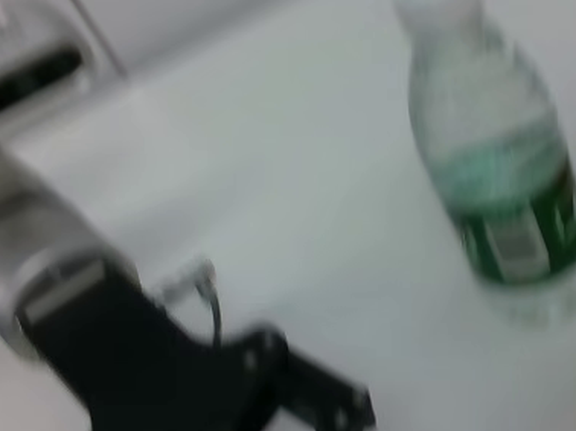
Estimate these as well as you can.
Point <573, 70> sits 0.60 m from the camera.
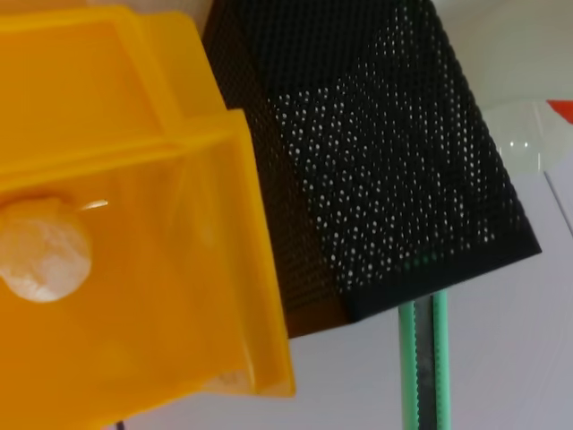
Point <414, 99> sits 0.18 m from the camera.
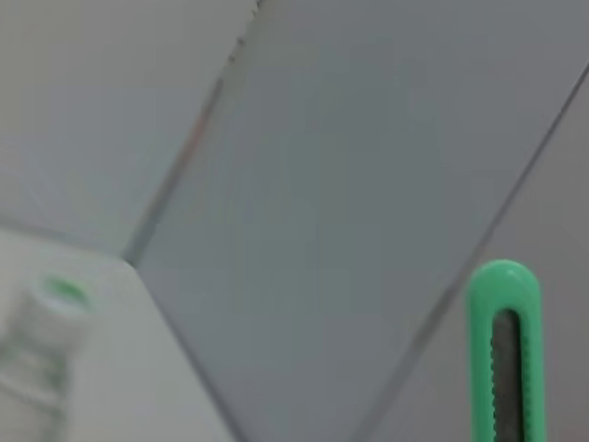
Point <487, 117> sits 0.59 m from the camera.
